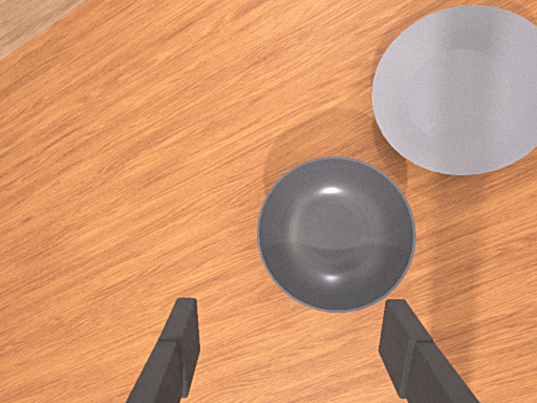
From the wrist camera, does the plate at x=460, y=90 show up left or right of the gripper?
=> Right
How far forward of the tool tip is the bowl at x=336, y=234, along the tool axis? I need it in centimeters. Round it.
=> 28 centimeters
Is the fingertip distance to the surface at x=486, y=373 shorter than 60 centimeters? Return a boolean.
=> True
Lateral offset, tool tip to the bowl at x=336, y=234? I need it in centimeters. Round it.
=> Right: 8 centimeters
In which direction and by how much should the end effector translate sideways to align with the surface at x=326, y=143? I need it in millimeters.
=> Right: 74 millimeters
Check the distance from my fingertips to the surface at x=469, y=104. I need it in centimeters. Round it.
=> 40 centimeters
